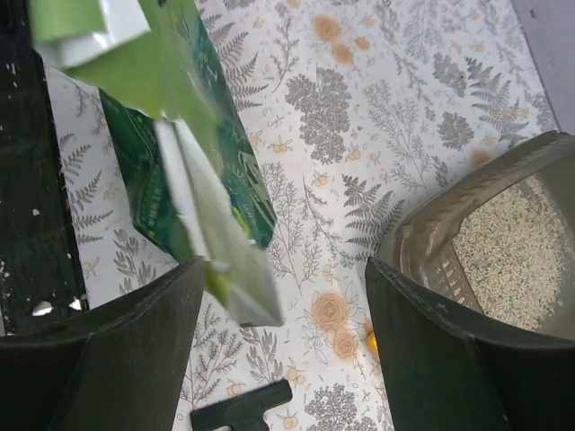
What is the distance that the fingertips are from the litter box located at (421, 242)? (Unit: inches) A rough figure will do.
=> 9 in
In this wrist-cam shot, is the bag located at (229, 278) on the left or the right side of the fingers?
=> left
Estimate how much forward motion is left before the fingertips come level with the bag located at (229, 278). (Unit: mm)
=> 6 mm
